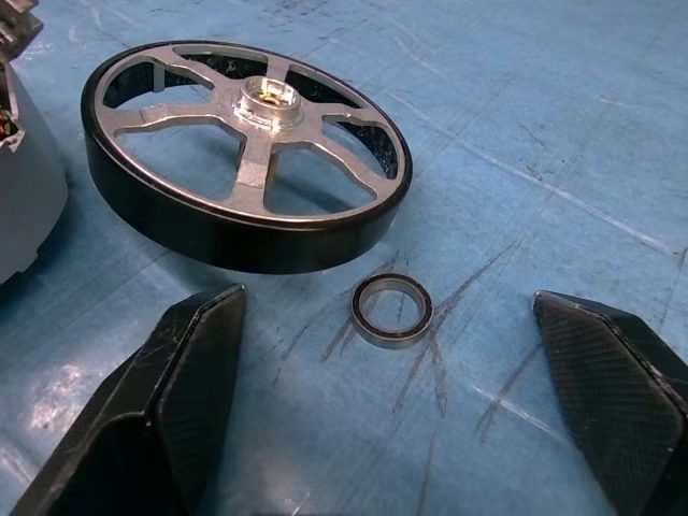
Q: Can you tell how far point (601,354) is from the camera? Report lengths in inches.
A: 3.0in
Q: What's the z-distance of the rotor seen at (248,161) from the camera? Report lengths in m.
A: 0.087m
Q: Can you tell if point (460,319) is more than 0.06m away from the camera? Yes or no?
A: Yes
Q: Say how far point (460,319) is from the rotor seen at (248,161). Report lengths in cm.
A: 6.4cm
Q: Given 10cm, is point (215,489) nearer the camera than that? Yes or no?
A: Yes
